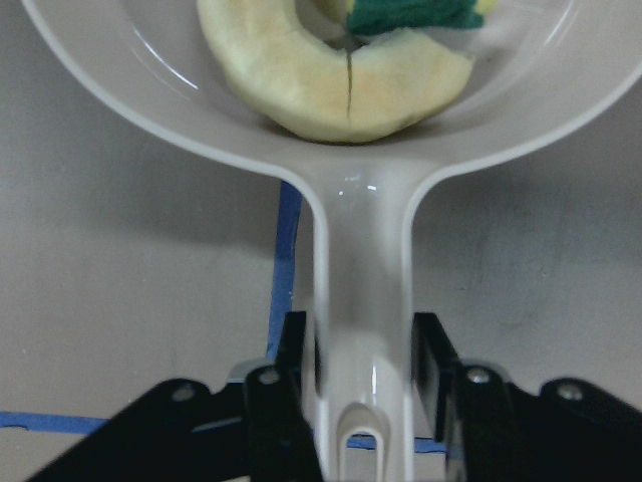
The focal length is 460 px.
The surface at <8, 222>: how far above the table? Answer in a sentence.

Its height is 0.0 centimeters.

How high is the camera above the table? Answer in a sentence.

It's 21.1 centimeters up.

